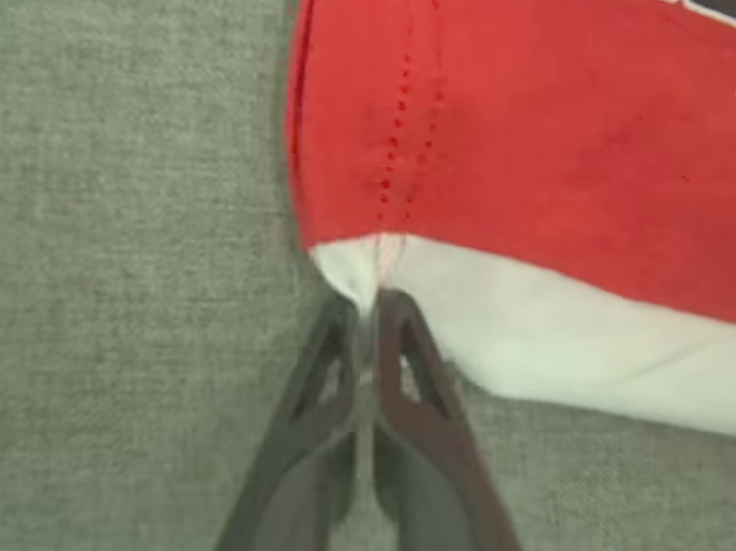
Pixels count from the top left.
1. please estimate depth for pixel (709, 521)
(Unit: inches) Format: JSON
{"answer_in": 4.8}
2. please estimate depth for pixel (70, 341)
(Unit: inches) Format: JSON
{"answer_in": 3.5}
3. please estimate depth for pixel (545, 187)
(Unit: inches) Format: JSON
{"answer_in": 4.2}
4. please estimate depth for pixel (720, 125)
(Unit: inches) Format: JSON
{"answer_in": 4.5}
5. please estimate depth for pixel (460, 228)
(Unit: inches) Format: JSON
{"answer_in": 4.1}
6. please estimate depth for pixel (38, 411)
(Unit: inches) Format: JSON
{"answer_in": 3.5}
